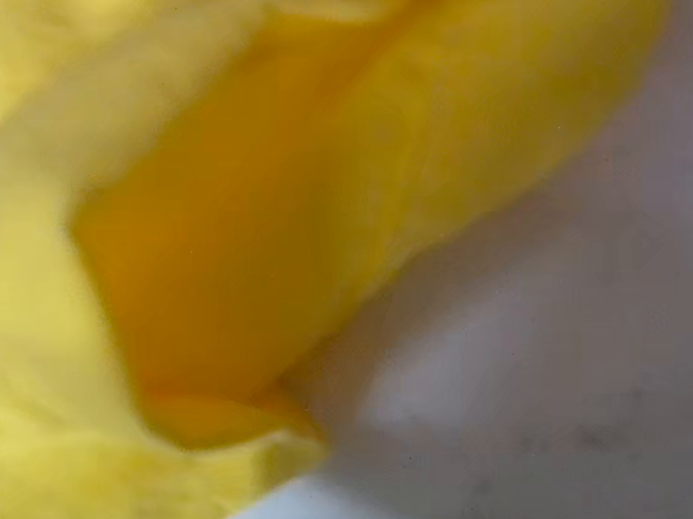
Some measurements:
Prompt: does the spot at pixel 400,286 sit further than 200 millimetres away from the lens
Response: No.

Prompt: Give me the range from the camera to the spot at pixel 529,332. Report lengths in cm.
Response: 9.8

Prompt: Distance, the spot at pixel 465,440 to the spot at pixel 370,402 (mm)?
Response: 16

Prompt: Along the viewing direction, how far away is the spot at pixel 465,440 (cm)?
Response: 10.3

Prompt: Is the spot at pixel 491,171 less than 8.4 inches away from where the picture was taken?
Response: Yes.

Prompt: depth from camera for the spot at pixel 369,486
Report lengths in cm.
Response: 11.0

